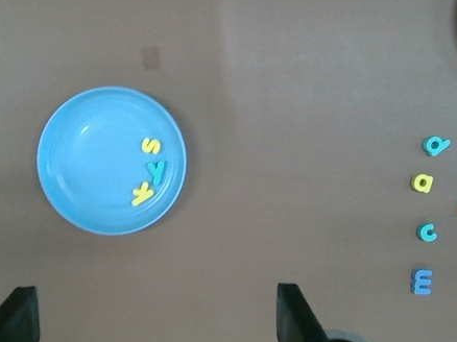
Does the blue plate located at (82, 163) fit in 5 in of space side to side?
No.

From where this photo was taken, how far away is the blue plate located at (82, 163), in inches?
22.0 in.

